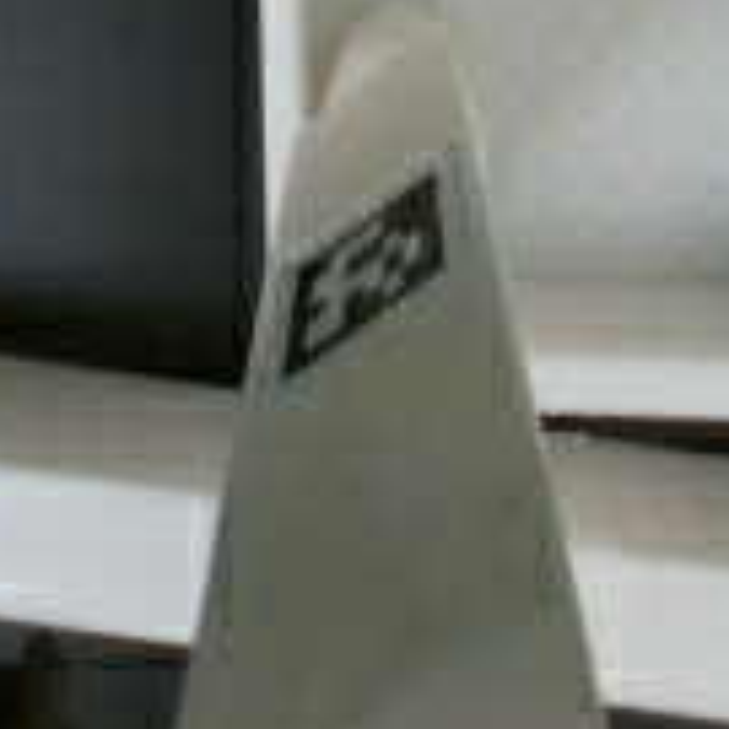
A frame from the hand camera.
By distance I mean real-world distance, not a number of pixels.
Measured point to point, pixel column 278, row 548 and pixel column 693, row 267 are 14 centimeters apart.
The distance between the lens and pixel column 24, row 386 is 20 centimeters.
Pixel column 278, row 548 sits 8 centimeters from the camera.
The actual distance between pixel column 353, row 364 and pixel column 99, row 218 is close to 12 centimeters.
